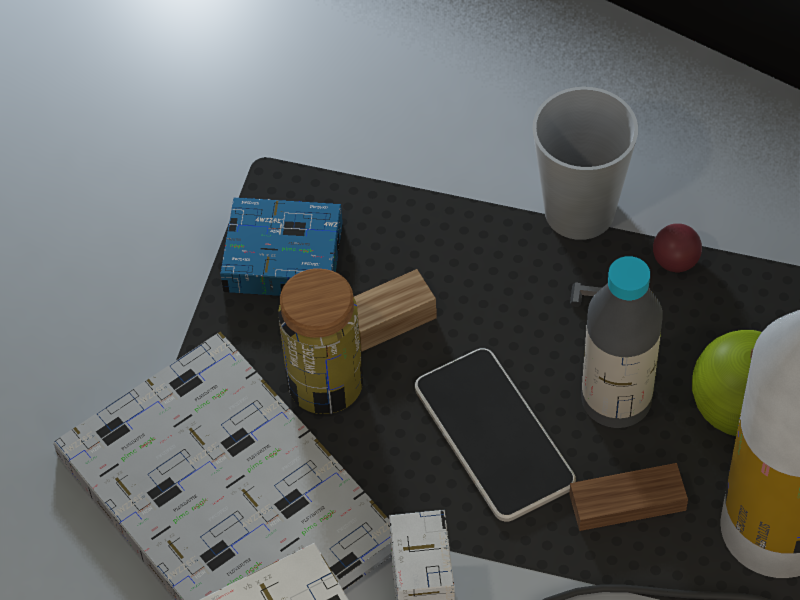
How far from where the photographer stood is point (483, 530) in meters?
1.726

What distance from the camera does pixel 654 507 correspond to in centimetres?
171.6

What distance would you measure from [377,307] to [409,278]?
3.8 cm

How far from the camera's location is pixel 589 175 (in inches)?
70.04

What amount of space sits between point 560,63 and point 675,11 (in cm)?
14.6

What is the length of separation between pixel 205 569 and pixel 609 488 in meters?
0.312

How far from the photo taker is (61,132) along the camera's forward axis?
194.9cm

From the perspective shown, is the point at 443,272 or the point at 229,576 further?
the point at 443,272

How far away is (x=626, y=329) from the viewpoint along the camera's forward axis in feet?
5.458

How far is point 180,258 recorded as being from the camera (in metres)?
1.873

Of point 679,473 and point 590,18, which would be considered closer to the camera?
point 679,473

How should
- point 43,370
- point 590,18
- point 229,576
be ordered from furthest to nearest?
point 590,18, point 43,370, point 229,576

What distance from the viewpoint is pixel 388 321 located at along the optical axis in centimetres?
180.1

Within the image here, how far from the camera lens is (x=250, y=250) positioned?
1841 mm

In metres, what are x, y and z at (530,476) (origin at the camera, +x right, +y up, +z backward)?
(0.100, -0.136, -1.741)

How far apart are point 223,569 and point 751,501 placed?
0.394 meters

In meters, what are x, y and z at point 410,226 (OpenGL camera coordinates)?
(0.009, 0.061, -1.884)
